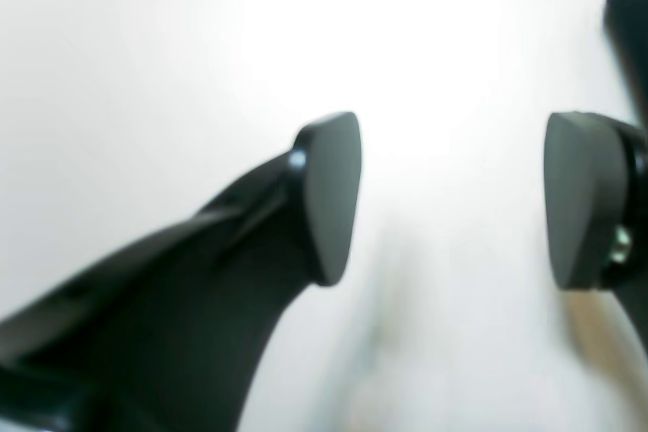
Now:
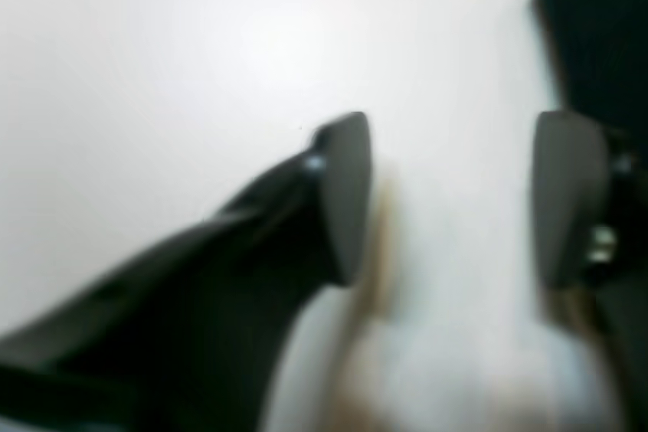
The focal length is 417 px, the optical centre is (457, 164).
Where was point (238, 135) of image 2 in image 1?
[505, 84]
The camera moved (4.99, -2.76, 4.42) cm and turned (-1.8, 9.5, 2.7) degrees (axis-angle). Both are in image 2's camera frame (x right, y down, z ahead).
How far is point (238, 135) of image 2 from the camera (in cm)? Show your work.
Match in image 1: (505, 84)
Lens distortion: small
With the camera's turn undone = (505, 84) rotated by (1.8, -9.5, -2.7) degrees = (432, 70)
Shift in x = 432 − 238 = 194 px
Pixels from centre = 432 − 457 = -25 px
Depth = (focal length × move right − pixels from centre × move ahead) / shift = (417 × 4.99 − (-25) × 4.42) / 194 = (2080.83 − (-110.5)) / 194 = 2191.33 / 194 = 11.3 cm
